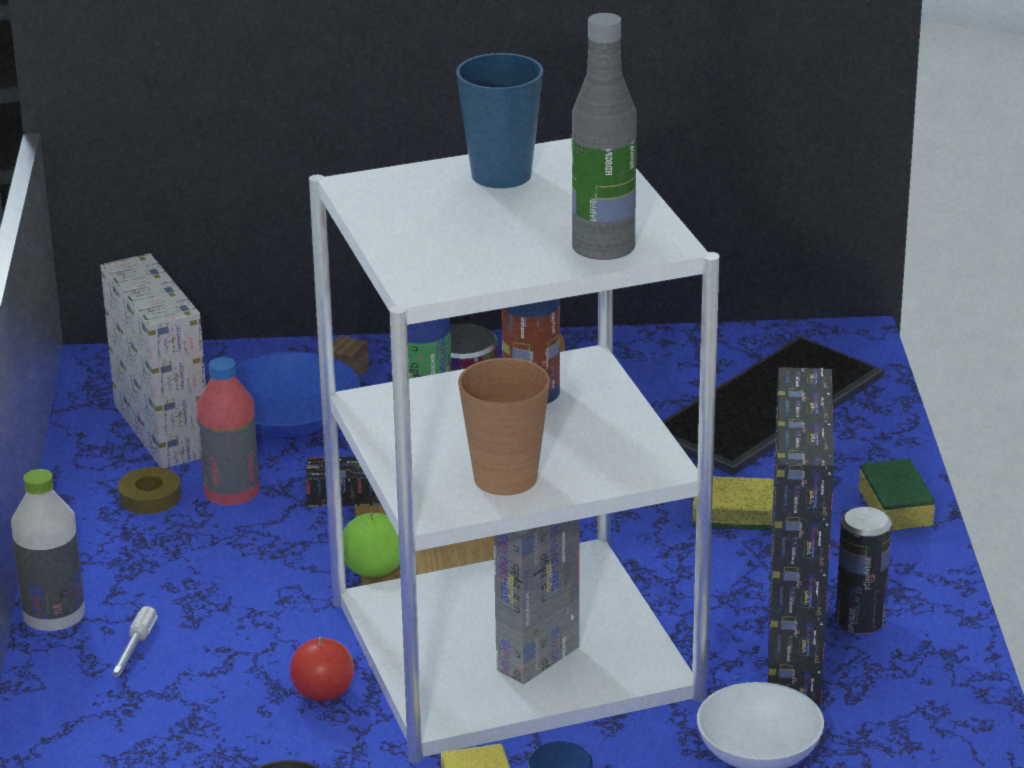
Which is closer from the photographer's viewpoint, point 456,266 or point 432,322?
point 456,266

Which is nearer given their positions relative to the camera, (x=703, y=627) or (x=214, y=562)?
(x=703, y=627)

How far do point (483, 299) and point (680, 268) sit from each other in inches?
7.66

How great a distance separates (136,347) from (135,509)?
0.195 meters

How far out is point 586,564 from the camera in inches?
119.95

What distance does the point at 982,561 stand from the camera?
4.303 m

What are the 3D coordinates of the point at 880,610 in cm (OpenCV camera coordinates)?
(39.2, 24.1, 294.3)

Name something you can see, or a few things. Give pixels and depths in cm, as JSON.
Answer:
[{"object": "bottle", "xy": [227, 437], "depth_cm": 314.6}, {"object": "keyboard", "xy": [757, 402], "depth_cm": 334.5}]

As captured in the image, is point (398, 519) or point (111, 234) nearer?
point (398, 519)

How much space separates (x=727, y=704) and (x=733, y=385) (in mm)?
653

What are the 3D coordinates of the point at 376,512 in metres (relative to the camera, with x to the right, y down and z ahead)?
(-0.156, 0.148, 3.174)

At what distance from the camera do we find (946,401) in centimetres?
472.2

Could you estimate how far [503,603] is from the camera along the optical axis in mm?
2827

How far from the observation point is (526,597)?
2807 mm

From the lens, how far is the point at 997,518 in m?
4.407

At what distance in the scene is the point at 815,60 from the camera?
11.062ft

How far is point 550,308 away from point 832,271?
80.8cm

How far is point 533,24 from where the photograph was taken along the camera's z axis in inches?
131.09
